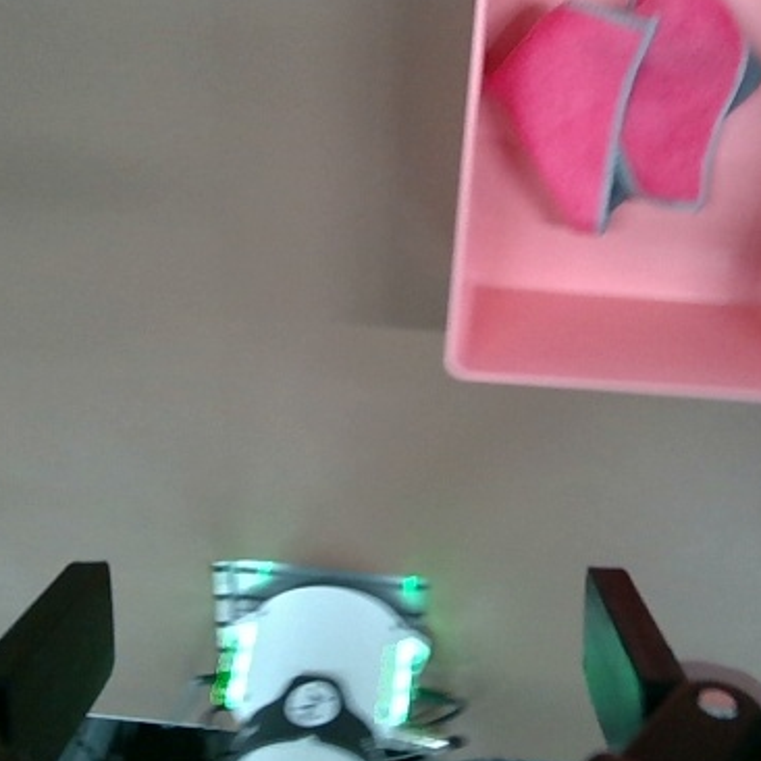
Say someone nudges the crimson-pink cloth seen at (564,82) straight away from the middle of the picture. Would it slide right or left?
right

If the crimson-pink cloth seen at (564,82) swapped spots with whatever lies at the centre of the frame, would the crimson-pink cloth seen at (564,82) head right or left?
left

